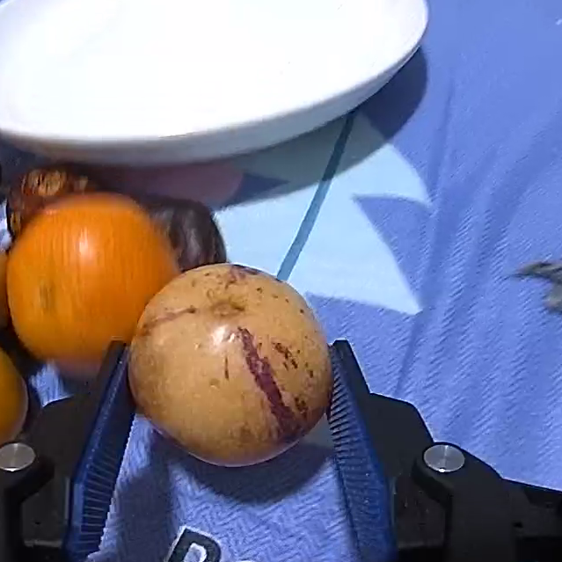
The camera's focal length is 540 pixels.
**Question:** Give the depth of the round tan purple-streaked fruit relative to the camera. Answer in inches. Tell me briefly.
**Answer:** 3.9 inches, roughly.

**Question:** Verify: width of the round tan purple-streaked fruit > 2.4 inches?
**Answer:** No

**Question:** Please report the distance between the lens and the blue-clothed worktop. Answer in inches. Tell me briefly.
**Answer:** Around 7.3 inches.

